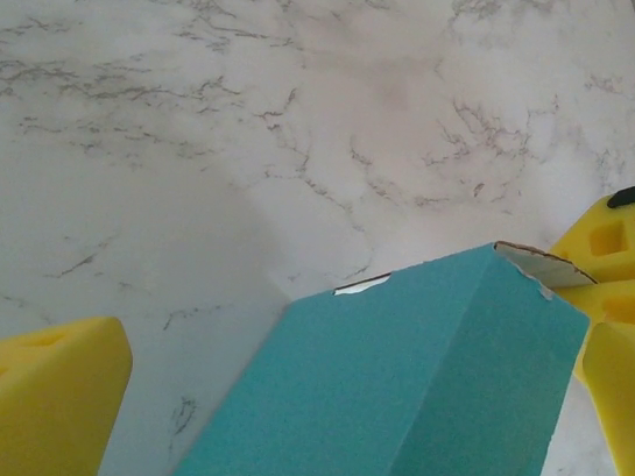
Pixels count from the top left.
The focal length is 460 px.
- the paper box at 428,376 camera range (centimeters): 9
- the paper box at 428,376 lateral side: right
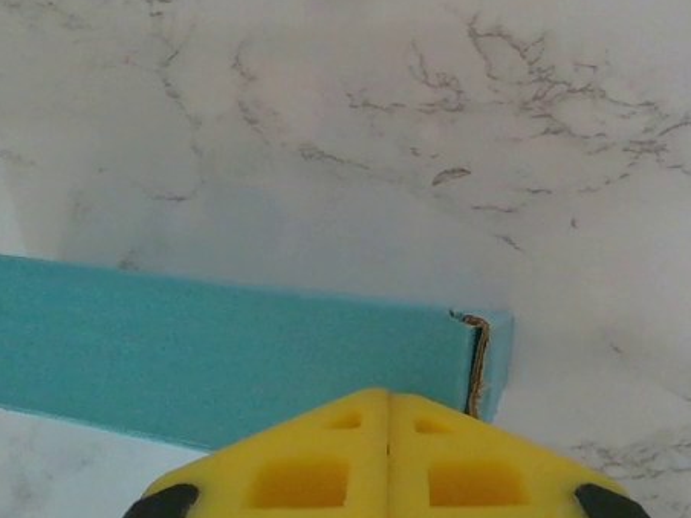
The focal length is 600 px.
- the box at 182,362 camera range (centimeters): 13
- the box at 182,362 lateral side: left
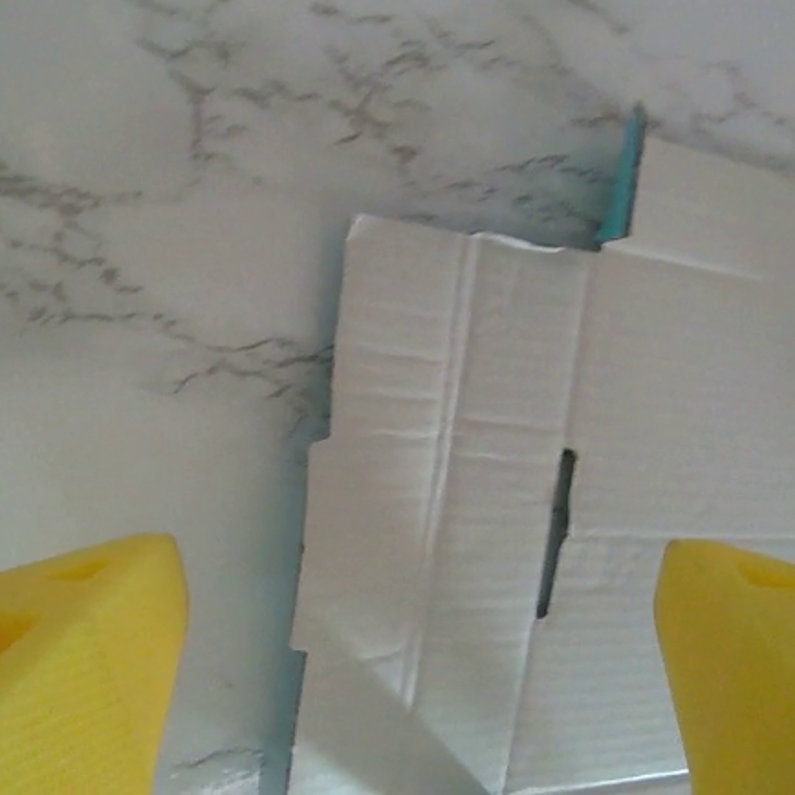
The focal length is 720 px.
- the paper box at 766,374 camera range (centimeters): 19
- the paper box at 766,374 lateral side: right
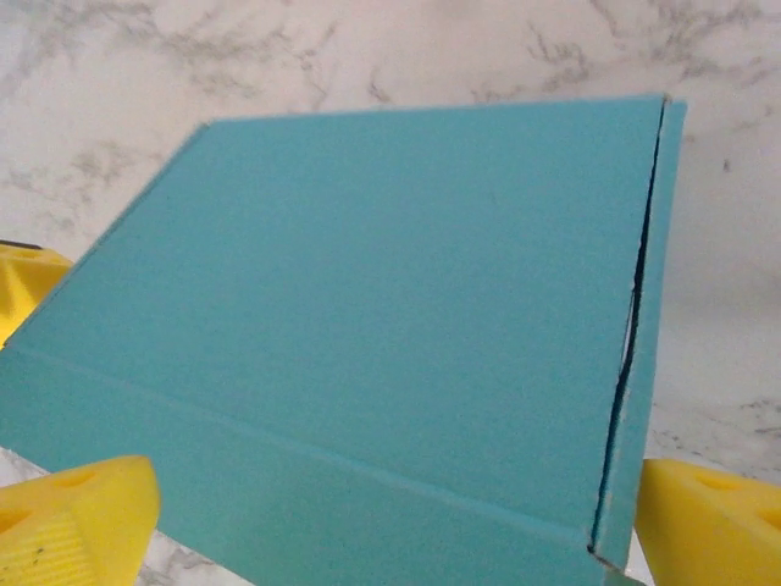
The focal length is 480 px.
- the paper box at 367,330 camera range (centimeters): 11
